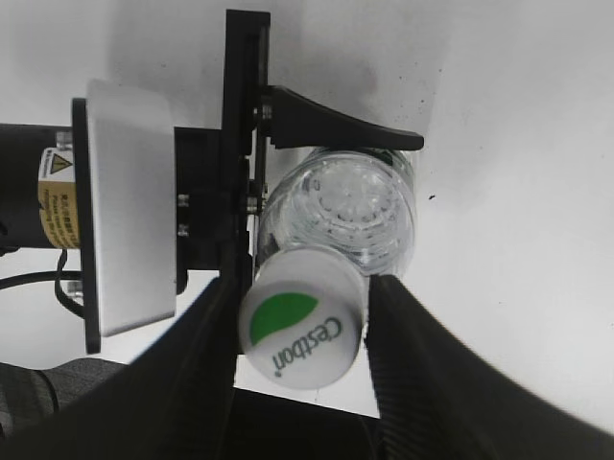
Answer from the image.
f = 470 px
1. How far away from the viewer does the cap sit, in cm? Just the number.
11.3
